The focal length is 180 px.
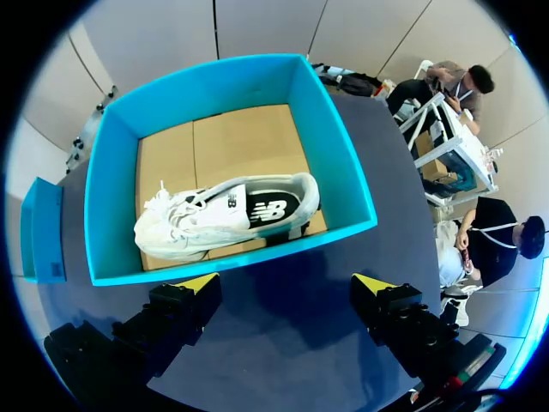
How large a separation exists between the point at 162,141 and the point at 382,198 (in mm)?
487

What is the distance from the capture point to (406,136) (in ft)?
3.588

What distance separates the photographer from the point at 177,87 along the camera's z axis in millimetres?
210

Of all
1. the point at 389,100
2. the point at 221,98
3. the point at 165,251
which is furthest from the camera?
the point at 389,100

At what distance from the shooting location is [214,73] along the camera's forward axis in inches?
8.48

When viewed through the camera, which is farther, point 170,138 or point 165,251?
point 170,138

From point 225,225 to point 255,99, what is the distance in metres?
0.273

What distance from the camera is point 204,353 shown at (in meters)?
0.240

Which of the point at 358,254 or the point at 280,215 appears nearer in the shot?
the point at 280,215

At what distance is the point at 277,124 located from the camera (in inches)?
13.35

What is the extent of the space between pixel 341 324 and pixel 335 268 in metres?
0.121

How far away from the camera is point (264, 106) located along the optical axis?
0.342m

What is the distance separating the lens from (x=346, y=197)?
9.08 inches

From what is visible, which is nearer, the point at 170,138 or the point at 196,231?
the point at 196,231

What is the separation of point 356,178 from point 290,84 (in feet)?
0.797

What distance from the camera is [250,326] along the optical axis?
26.7 centimetres

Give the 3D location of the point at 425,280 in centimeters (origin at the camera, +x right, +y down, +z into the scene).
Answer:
(36.0, 17.8, 33.8)

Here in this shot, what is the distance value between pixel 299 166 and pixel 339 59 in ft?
5.744

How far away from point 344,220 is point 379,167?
0.213 metres

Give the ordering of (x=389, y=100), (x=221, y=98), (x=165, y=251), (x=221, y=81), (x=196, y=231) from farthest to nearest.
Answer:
(x=389, y=100) → (x=221, y=98) → (x=221, y=81) → (x=165, y=251) → (x=196, y=231)

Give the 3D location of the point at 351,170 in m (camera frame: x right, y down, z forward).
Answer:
(0.078, -0.049, 0.204)

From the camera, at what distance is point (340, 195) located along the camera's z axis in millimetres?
244

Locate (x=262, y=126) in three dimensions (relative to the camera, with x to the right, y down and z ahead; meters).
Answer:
(-0.047, -0.170, 0.333)
